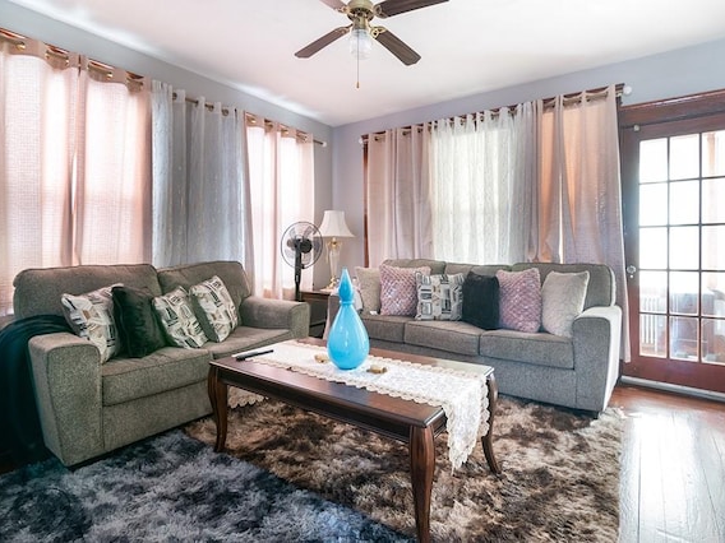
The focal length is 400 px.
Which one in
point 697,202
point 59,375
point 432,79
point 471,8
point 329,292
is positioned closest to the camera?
point 59,375

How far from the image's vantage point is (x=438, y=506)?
1579 mm

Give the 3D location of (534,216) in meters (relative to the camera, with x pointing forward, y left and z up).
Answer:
(3.33, -1.47, 0.47)

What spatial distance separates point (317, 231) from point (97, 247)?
1.77 meters

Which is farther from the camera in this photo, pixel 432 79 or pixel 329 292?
pixel 329 292

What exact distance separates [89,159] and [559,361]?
3.36 meters

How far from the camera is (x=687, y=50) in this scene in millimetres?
2794

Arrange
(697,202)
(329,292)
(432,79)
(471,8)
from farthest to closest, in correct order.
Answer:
1. (329,292)
2. (432,79)
3. (697,202)
4. (471,8)

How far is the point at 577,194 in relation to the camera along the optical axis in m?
3.14

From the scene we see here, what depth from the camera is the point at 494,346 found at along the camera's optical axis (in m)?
2.67

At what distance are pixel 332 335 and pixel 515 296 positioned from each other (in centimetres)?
164

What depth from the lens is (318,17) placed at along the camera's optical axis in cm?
251

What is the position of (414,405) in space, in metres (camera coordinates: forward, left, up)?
(1.43, -0.19, -0.49)

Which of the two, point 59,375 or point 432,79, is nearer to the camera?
point 59,375

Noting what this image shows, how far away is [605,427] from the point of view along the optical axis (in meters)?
2.26

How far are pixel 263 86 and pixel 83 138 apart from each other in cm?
157

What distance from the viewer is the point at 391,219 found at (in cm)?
421

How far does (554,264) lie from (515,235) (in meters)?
0.46

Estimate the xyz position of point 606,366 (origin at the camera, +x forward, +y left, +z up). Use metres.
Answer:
(2.32, -1.47, -0.57)

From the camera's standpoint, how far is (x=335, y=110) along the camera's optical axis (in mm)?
4252

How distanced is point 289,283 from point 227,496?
2586mm

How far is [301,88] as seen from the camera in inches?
145

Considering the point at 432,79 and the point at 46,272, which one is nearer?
the point at 46,272
